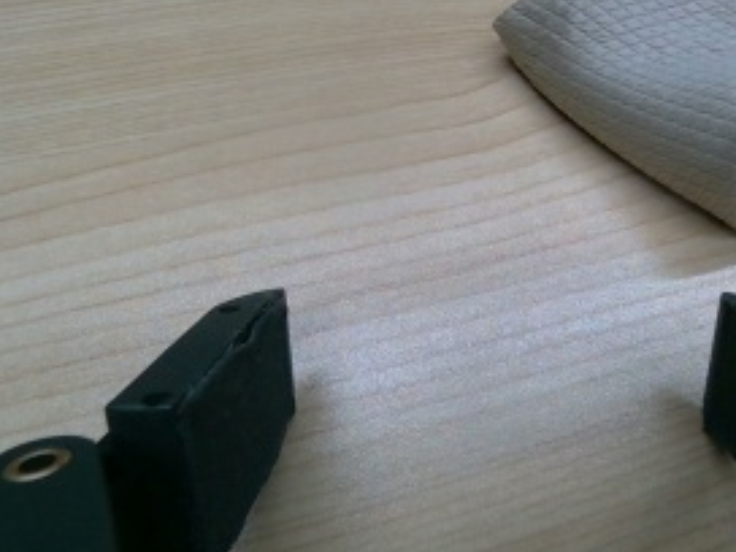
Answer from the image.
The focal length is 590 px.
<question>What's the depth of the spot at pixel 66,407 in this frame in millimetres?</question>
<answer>109</answer>
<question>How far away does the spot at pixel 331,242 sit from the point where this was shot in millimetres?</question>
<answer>122</answer>
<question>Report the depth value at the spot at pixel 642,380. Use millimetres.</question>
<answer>99</answer>
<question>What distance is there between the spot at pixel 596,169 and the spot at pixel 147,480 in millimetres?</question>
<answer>106</answer>
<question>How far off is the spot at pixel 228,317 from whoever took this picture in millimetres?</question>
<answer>82</answer>
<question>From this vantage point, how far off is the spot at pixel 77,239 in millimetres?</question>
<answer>129</answer>
